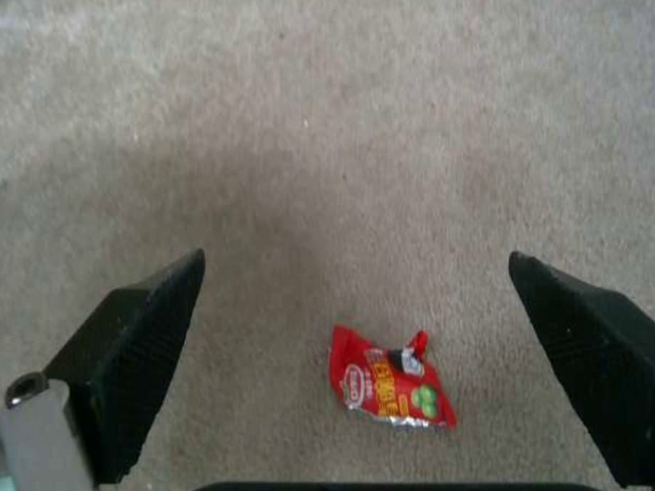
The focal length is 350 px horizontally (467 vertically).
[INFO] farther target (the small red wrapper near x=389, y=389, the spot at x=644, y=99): the spot at x=644, y=99
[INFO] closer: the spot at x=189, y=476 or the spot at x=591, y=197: the spot at x=189, y=476
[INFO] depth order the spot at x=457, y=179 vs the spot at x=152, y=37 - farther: the spot at x=152, y=37
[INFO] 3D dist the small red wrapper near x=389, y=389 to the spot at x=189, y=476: 0.131 meters
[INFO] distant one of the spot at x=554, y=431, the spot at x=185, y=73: the spot at x=185, y=73
